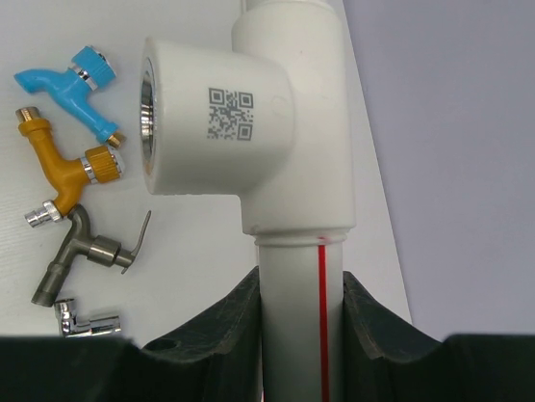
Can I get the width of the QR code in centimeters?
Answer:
1.0
